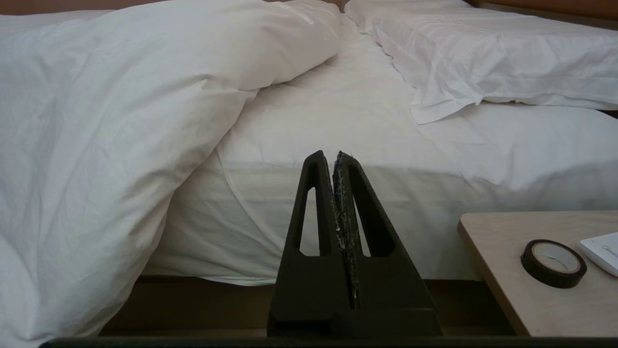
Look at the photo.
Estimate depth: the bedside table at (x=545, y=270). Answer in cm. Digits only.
33.2

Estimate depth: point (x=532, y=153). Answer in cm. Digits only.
46.3

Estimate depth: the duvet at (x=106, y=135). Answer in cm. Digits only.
40.3

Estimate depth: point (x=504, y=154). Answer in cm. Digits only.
46.2

